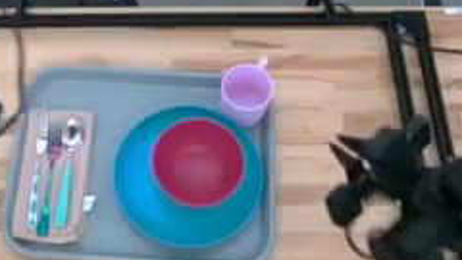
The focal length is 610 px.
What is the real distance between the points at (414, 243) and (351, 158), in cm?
17.3
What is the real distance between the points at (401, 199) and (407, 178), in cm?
2.8
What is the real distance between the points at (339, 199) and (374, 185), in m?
0.057
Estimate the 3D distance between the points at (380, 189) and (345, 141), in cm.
10.0
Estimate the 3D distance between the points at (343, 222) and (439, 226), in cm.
12.9
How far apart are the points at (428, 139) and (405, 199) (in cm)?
10.8
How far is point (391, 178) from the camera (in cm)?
76.8
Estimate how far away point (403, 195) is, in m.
0.765
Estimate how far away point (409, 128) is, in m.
0.822
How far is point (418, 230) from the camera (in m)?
0.705
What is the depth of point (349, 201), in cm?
79.1
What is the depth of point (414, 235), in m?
0.701
